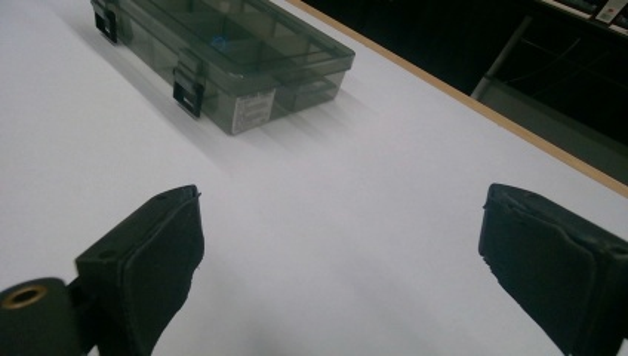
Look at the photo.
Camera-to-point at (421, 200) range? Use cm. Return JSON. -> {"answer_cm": 23.5}
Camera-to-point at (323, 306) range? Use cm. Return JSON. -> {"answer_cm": 15.6}
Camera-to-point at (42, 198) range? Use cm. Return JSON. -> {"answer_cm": 15.5}
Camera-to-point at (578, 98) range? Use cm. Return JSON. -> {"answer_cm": 149.3}
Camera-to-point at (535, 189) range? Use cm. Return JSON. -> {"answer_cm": 29.7}
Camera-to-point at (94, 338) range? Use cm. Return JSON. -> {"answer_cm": 5.7}
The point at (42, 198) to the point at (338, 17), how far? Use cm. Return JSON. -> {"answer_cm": 157.6}
